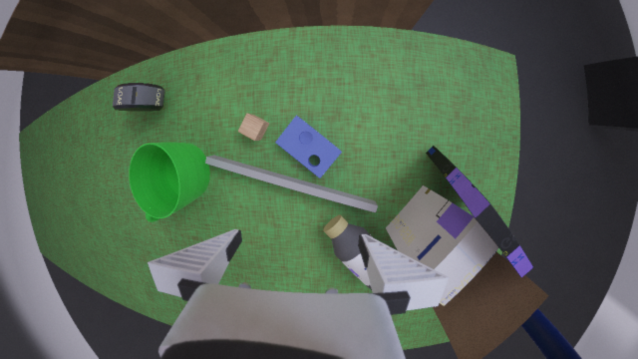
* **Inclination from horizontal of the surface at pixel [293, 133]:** 1 degree
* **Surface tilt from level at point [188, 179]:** 88 degrees
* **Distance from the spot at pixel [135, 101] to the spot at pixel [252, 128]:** 0.175 m
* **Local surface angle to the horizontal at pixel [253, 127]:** 1 degree
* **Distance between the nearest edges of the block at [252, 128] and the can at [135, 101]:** 0.136 m
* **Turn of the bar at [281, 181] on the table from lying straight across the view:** 15 degrees
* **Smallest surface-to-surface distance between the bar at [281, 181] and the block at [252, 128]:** 0.038 m
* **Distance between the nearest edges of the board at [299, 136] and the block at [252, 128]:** 0.022 m
